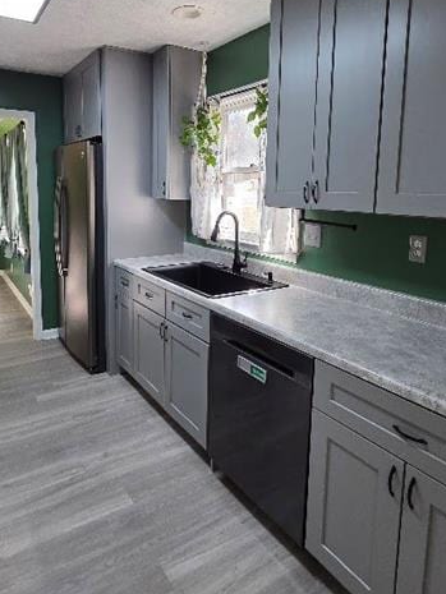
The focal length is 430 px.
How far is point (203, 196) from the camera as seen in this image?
3.07 m

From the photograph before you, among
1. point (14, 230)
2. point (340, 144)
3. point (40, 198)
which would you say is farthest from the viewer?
point (14, 230)

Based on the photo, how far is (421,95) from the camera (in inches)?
59.4

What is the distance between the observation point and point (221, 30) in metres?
2.59

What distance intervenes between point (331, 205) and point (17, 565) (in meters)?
1.96

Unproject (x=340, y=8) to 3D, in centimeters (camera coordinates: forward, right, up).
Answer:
(170, 48, 118)

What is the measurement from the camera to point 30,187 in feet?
12.7

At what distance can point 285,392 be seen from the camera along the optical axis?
181cm

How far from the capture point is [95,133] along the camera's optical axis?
312 centimetres

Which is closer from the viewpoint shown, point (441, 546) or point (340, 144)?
point (441, 546)

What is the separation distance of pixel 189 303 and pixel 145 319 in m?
0.64

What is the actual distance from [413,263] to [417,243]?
96 millimetres

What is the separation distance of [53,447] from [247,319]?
4.79 feet

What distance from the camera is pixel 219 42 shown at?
9.28 feet

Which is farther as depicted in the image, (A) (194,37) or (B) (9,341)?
(B) (9,341)

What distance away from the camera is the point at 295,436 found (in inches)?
70.6

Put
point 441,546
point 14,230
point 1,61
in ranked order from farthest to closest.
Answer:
point 14,230 → point 1,61 → point 441,546

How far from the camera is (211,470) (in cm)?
244

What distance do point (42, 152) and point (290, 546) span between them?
3525mm

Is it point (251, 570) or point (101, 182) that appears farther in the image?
point (101, 182)

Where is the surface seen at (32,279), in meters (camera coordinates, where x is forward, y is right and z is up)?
(4.11, -1.88, 0.19)

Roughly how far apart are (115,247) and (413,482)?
8.12 ft

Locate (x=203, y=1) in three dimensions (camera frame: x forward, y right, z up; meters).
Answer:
(2.16, -0.10, 1.59)
